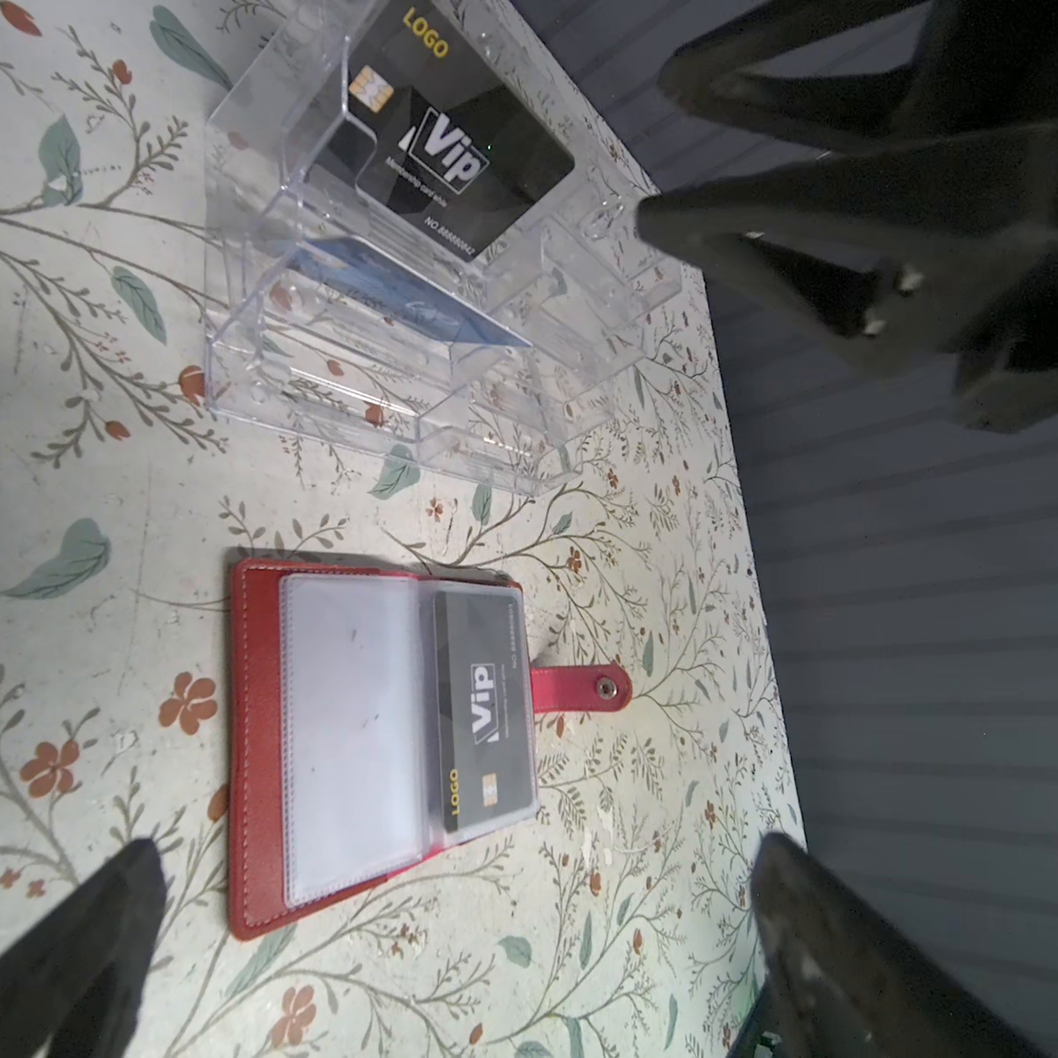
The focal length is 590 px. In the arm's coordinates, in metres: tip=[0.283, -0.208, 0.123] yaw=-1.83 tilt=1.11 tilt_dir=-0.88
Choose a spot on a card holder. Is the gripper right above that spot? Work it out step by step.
Card holder: at (332, 733)
Spot straight below the gripper: (152, 822)
Gap right in the picture ≈ 0.050 m
Gap up in the picture ≈ 0.024 m
Picture right, in the arm's axes = (cos(yaw), sin(yaw)) = (cos(-1.83), sin(-1.83)) = (-0.256, -0.967)
Picture up, in the arm's axes = (-sin(yaw), cos(yaw)) = (0.967, -0.256)
Move = gap right * picture right + gap up * picture up = 0.050 * (-0.256, -0.967) + 0.024 * (0.967, -0.256) = (0.010, -0.054) m
New position = tip + move = (0.283, -0.208) + (0.010, -0.054) = (0.293, -0.262) m
Distance to move = sqrt(0.010^2 + (-0.054)^2) = 0.055 m
Lined up (within 0.02 m)? 0.055 >= 0.02, so no
